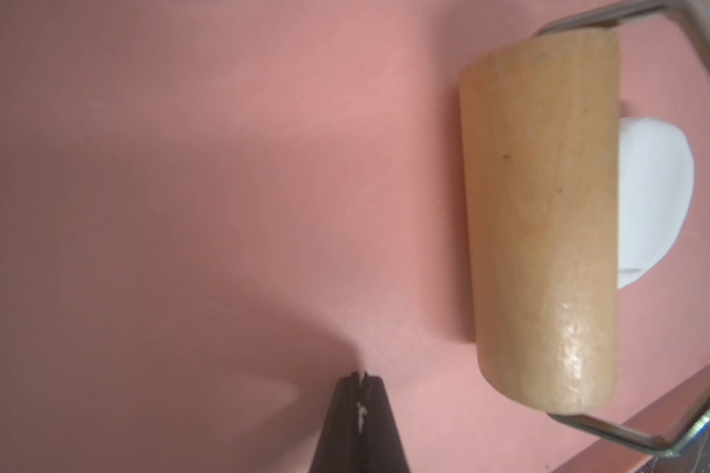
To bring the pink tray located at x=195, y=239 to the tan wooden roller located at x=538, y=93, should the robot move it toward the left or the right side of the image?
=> right
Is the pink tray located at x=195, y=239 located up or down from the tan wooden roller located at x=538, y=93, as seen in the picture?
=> down
